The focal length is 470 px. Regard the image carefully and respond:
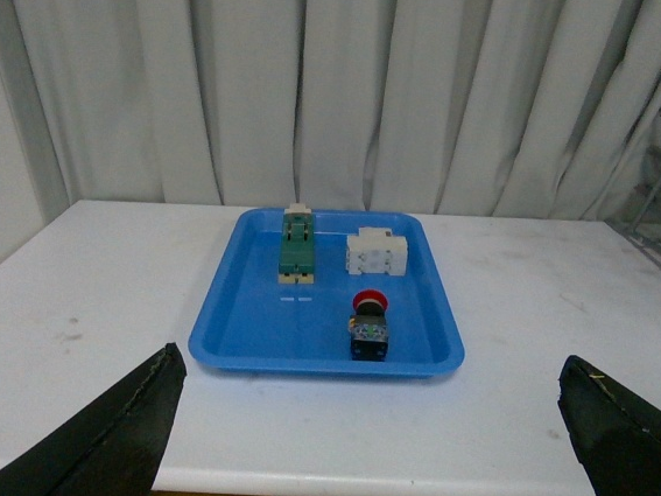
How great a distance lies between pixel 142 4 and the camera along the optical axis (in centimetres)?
57.5

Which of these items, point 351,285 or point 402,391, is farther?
point 351,285

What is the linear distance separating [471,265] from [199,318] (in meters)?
0.372

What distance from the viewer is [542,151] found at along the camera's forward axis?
2.235 ft

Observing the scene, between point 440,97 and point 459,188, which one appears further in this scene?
point 459,188

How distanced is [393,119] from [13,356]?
53.8 centimetres

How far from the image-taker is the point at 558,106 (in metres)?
0.647

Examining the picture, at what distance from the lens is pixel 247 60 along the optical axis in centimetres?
61.5

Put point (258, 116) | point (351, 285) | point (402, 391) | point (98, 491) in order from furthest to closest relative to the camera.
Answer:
point (258, 116) > point (351, 285) > point (402, 391) > point (98, 491)

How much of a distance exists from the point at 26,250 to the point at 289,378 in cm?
44.0

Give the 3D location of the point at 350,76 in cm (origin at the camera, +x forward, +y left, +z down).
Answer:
(63.1, -2.7, -23.1)

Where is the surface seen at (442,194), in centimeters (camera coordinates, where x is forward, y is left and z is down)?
(74.3, -17.8, -8.5)

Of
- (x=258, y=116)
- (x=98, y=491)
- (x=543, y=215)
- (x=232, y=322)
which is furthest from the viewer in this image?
(x=543, y=215)

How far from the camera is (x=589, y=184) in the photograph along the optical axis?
0.719 m

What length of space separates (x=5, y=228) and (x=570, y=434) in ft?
2.341

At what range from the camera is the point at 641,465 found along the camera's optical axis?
0.078 m

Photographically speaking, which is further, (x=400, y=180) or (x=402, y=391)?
(x=400, y=180)

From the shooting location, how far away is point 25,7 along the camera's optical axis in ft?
1.913

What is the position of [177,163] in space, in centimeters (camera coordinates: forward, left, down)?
(70.5, 23.3, -12.8)

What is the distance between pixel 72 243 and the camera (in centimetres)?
65.0

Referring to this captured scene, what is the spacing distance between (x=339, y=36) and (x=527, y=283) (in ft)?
1.318

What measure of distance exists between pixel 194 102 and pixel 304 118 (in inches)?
6.15

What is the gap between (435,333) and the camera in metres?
0.490
